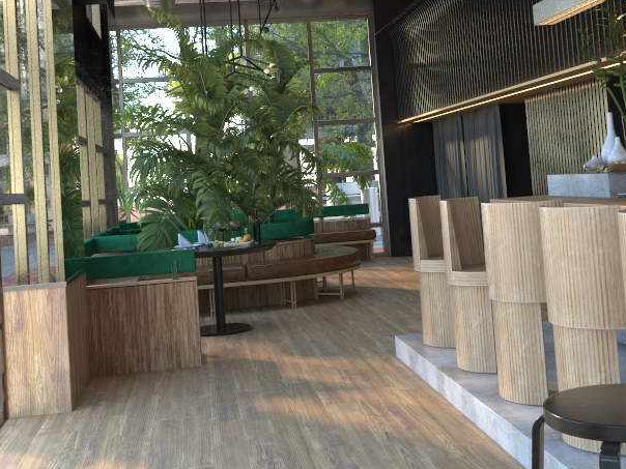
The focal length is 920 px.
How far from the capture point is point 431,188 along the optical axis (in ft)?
46.5

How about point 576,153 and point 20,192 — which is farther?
point 576,153

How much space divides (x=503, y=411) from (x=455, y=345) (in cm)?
159

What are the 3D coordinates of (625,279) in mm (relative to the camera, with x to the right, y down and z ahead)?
(1052, 148, 3125)

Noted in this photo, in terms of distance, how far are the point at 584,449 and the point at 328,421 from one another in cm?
164

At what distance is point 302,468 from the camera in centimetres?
432

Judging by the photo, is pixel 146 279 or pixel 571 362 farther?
pixel 146 279

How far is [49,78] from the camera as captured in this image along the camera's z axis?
5.62 metres

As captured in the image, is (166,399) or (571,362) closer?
(571,362)

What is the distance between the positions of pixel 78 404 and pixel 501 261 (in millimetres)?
2906

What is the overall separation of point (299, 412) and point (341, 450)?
31.6 inches

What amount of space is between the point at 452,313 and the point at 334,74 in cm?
863

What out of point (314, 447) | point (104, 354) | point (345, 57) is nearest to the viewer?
point (314, 447)

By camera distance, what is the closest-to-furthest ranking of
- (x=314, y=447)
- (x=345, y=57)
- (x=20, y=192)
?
(x=314, y=447) → (x=20, y=192) → (x=345, y=57)

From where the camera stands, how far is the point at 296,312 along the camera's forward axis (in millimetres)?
9163

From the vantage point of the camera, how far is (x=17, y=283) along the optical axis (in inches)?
223

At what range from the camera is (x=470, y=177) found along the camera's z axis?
40.2 ft

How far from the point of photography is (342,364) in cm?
651

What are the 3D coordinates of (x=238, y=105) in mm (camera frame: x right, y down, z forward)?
(-832, -1446, 10217)

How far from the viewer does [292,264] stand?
30.7 feet

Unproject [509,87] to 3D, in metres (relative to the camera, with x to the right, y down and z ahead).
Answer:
(1.94, -1.45, 8.95)

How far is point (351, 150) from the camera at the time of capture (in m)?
14.2

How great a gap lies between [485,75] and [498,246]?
5.56m
